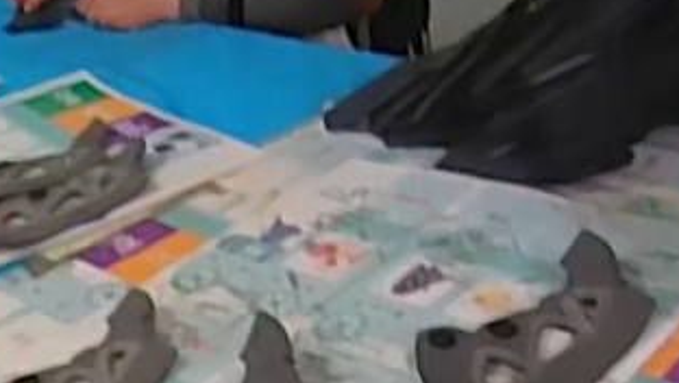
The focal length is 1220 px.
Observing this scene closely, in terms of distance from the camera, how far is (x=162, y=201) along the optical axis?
3.693 ft

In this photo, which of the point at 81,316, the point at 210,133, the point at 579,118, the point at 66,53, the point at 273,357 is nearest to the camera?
the point at 273,357

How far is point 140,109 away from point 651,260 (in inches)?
26.00

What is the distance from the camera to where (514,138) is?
1110 mm

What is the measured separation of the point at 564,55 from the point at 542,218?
17.0 centimetres

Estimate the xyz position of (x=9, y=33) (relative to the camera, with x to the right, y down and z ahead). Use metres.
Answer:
(-0.484, -0.232, 1.774)

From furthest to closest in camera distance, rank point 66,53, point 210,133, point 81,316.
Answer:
1. point 66,53
2. point 210,133
3. point 81,316

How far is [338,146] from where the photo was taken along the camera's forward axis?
3.951ft

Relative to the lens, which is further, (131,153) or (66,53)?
(66,53)

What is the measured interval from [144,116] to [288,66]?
21.5 centimetres

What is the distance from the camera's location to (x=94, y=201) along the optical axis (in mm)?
1129

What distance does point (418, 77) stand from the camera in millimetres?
1282

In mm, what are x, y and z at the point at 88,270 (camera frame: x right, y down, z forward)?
(-212, 67, 1022)

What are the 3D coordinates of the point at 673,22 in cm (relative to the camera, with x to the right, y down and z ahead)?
(29.5, -14.9, 108.1)

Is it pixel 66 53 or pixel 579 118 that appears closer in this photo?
pixel 579 118

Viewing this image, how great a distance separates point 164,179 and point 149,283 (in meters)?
0.205

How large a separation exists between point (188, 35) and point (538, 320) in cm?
96.1

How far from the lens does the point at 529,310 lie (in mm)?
861

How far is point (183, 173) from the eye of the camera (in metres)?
1.176

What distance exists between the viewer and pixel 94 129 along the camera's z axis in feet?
4.307

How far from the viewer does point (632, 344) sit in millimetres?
822

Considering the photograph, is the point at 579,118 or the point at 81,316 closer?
the point at 81,316

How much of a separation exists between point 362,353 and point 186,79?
2.355ft
